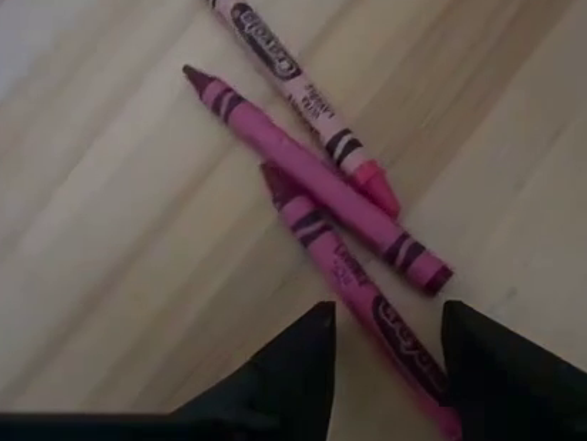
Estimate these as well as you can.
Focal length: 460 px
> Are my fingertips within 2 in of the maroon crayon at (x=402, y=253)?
Yes
